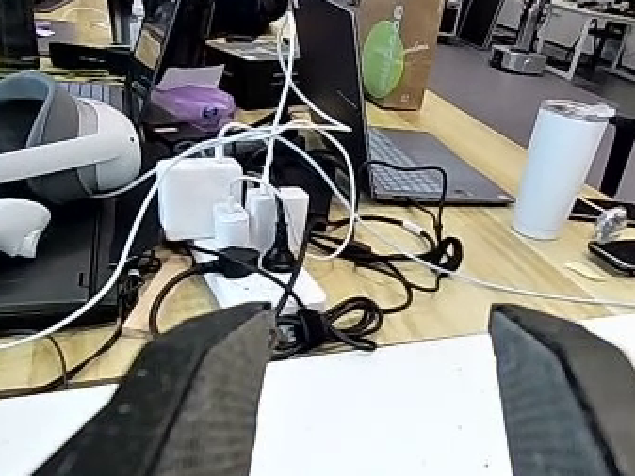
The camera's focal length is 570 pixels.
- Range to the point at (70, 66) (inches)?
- About 47.5 in
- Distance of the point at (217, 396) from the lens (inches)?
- About 3.0 in
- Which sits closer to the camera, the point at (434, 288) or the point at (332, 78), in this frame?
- The point at (434, 288)
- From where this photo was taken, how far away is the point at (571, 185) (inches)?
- About 28.5 in
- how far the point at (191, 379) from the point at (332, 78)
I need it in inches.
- About 29.1 in
